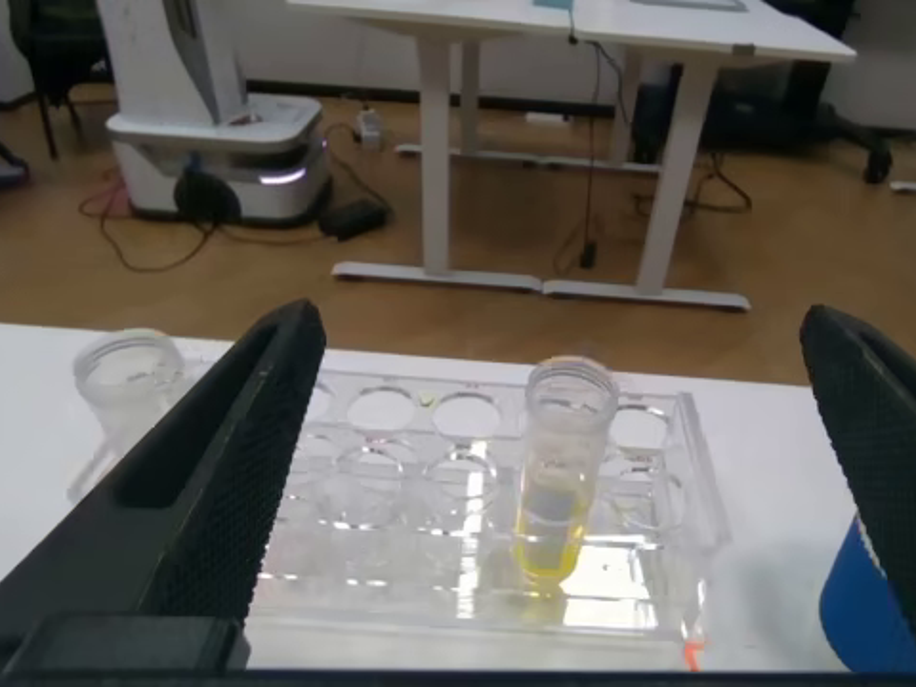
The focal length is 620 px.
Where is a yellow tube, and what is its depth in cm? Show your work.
Pixel: (562, 491)
Edge pixels: (523, 462), (598, 481)
Apparent size = sqrt((598 - 523)**2 + (481 - 462)**2) = 77 px
Physical size ~ 2.9 cm
Distance = focal length * physical size / apparent size = 620 * 2.9 / 77 = 23.4 cm
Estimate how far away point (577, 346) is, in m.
1.59
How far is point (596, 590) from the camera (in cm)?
28.2
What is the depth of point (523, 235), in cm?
204.3
